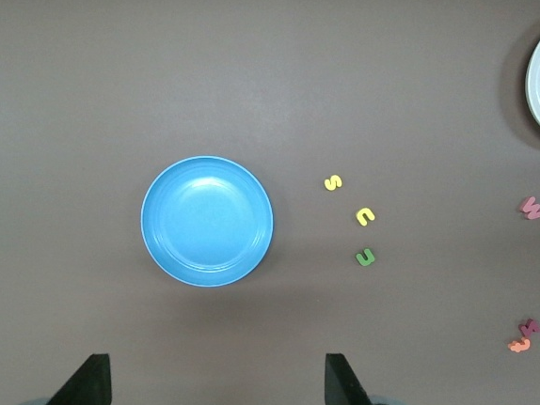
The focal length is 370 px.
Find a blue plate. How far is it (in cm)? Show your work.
Position in the image: (206, 214)
Opposite edges: (141, 221), (272, 221)
Span in the image = 272 - 141 = 131 px
Physical span ≈ 19.6 cm
Depth = focal length * physical span / span in the image = 370 * 19.6 / 131 = 55.4 cm
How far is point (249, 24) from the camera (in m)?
0.526
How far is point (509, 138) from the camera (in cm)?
53.8
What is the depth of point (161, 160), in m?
0.556
